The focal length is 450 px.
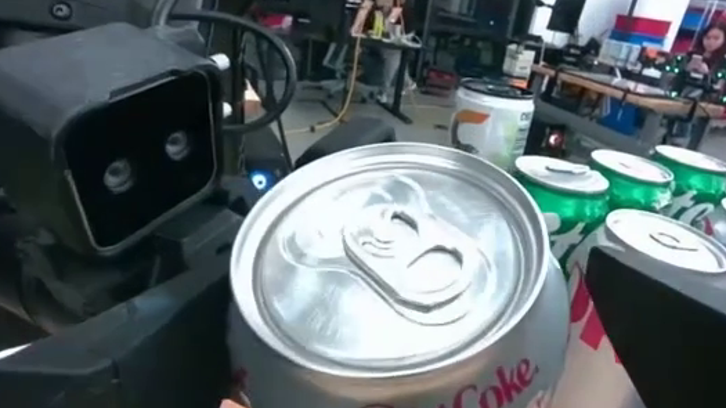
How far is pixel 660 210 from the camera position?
280 millimetres

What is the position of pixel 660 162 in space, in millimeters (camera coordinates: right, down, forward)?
(231, -32, 332)

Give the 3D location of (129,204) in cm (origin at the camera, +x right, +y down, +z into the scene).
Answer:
(-6.1, 0.0, 12.1)

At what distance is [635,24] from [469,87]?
4144 mm

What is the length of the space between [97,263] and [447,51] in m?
5.037

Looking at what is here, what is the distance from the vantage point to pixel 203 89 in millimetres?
129

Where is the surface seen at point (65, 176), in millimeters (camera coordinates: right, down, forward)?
(-66, -6, 104)

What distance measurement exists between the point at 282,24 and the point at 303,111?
74.0cm

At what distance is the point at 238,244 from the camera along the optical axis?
86 millimetres

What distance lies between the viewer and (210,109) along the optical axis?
13.5 centimetres

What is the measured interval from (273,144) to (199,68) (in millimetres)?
1911

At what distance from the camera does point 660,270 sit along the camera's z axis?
0.086 meters

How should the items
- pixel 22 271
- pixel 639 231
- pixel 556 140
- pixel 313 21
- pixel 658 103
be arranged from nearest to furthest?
pixel 22 271 < pixel 639 231 < pixel 658 103 < pixel 556 140 < pixel 313 21

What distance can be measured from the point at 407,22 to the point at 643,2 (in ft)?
6.756

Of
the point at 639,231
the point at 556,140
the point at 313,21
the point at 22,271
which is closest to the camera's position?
the point at 22,271

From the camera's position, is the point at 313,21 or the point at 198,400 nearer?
the point at 198,400

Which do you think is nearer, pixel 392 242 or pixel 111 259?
pixel 392 242

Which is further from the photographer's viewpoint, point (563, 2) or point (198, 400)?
point (563, 2)

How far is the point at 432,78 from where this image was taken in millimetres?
5009

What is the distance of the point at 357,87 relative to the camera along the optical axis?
4.360m

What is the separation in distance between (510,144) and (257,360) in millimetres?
263

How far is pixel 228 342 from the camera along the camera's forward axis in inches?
3.57

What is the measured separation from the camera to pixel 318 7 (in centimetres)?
352.0
